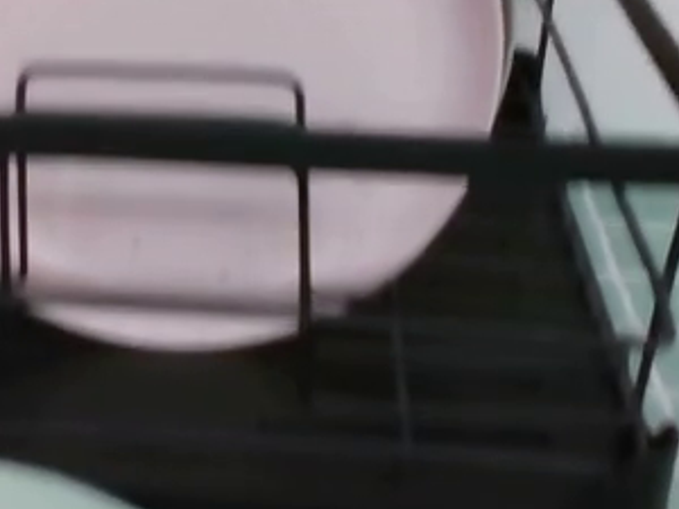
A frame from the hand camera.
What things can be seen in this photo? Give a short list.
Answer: pink plate, black dish rack, pale green tiled surface, pale rounded edge at bottom left
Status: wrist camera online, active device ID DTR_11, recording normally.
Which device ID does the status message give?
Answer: The status message gives the device ID DTR_11.
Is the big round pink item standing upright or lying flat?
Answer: standing upright
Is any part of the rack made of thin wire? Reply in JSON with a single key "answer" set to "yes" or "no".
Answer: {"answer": "yes"}
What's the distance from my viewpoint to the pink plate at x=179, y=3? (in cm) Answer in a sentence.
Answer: The pink plate at x=179, y=3 has a depth from the camera of 39.0 cm.
